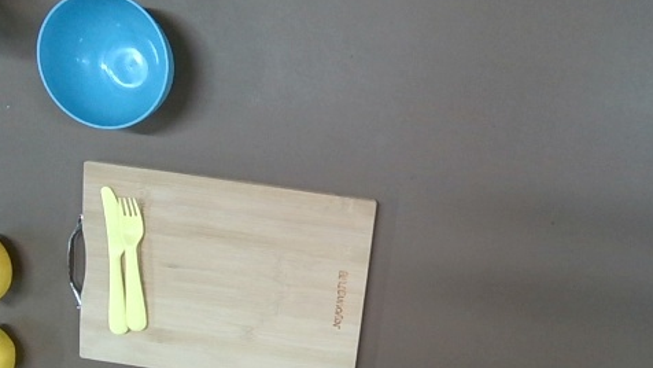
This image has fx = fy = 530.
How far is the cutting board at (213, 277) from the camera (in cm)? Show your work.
Actual size ≈ 32.6 cm
Opposite edges: (86, 259), (364, 299)
Size in the image = sqrt((364 - 86)^2 + (299 - 259)^2) = 281 px
Depth = focal length * actual size / size in the image = 530 * 32.6 / 281 = 61.5 cm
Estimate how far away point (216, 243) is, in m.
0.601
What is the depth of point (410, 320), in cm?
62.7
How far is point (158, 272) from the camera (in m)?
0.611
